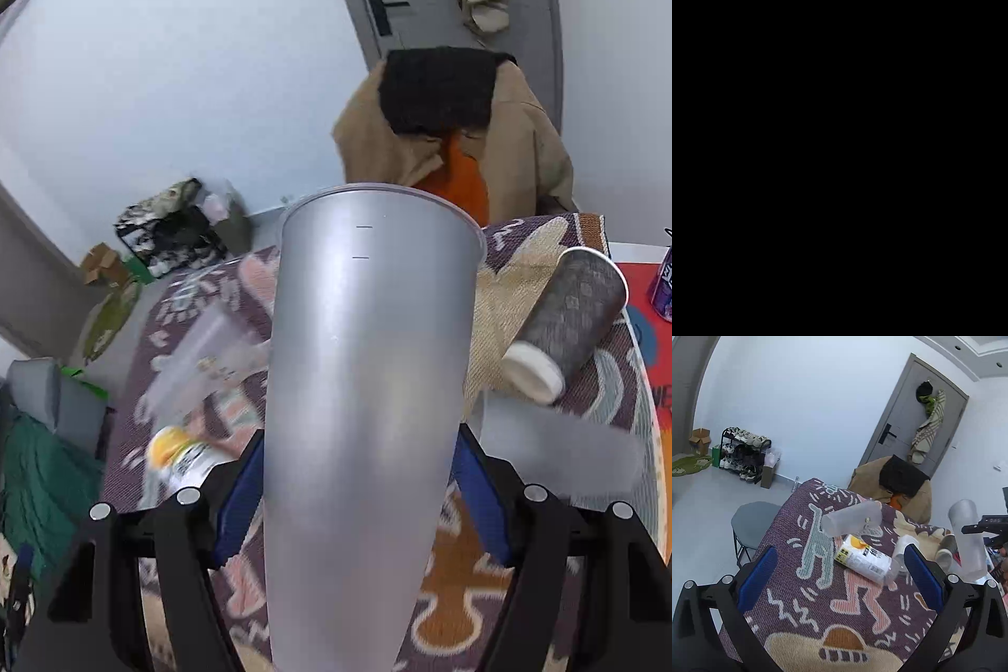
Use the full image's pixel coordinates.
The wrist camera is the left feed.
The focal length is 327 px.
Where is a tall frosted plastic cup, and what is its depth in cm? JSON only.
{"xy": [359, 396], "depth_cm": 8.6}
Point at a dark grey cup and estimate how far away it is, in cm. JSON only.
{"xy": [567, 322], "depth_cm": 23.7}
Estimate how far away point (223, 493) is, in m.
0.08
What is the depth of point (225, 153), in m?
1.38
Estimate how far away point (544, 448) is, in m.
0.19
